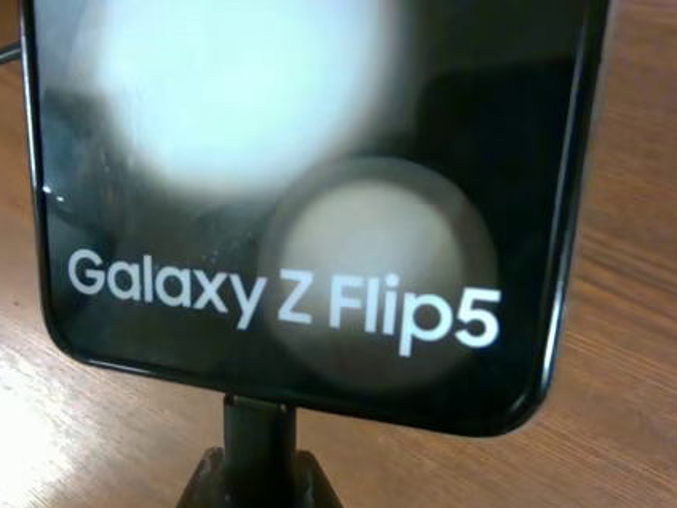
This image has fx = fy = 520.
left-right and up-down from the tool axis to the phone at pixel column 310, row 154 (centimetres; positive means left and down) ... +0, -6
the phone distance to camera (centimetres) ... 6
